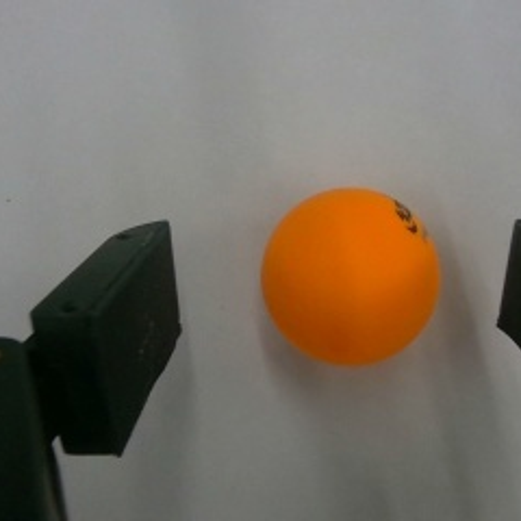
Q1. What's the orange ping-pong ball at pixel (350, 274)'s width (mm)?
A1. 38

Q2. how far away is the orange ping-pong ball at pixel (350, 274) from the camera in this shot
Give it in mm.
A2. 92

